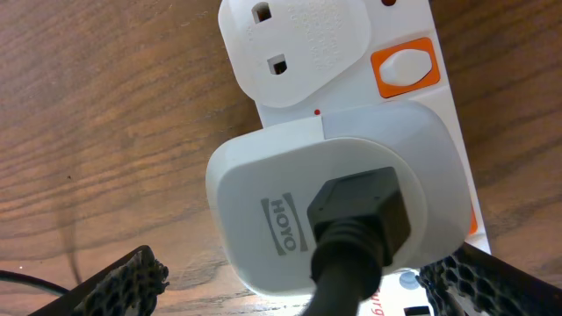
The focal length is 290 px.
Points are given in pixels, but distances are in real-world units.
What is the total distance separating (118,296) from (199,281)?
9.5 cm

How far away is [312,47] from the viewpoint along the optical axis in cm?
9.4

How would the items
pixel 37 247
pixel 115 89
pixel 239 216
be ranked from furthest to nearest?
pixel 37 247 → pixel 115 89 → pixel 239 216

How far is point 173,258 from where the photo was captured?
15.8 centimetres

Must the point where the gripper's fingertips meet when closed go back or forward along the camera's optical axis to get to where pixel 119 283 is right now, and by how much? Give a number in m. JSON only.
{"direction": "back", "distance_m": 0.025}

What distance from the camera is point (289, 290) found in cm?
8.0

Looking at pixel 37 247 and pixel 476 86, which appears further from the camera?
pixel 37 247

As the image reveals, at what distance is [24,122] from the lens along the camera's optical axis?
16.8 cm

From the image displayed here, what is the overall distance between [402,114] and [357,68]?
0.030 m

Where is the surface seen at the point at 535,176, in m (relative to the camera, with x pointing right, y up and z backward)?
(0.100, -0.008, -0.110)

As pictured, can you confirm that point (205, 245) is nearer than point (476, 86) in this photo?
No

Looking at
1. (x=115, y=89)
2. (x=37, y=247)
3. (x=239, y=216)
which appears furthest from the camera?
(x=37, y=247)

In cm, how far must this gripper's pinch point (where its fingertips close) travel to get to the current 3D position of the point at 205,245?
7.0

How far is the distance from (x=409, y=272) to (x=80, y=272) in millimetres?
190

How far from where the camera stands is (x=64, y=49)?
0.153 m

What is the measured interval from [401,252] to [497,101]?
81mm

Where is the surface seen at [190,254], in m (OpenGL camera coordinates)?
(-0.048, -0.053, -0.155)

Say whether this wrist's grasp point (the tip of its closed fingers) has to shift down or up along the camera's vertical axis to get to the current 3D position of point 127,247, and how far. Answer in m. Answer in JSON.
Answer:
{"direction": "down", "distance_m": 0.019}

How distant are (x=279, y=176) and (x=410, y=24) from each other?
0.219ft

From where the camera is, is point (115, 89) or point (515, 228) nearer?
point (515, 228)

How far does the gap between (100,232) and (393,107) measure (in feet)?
0.574

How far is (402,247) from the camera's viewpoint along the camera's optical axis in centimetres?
6.8

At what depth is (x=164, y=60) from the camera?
0.140 meters

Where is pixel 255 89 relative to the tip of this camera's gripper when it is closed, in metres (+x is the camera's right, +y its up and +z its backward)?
(-0.008, 0.059, -0.006)

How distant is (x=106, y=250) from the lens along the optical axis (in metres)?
0.169

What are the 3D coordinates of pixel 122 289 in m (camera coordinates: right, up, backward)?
(-0.039, -0.033, -0.071)

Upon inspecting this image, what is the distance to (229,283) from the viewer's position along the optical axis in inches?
5.99
